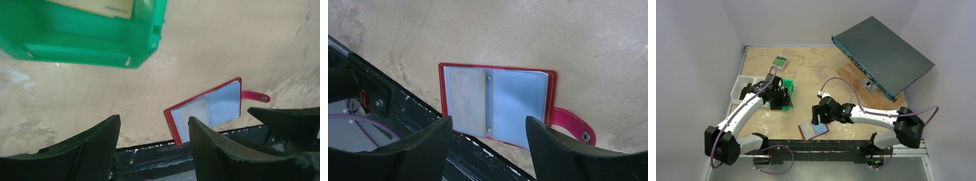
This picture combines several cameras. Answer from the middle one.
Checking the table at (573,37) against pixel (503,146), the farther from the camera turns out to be pixel (503,146).
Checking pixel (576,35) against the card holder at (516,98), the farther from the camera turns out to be the card holder at (516,98).
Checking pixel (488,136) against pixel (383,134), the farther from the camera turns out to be pixel (383,134).
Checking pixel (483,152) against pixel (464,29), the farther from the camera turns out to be pixel (483,152).
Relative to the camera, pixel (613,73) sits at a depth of 15 centimeters.
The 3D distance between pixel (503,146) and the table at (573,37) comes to 16 centimeters.
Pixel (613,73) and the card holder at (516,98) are 10 centimeters apart.
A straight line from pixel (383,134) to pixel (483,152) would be 24 centimeters long.
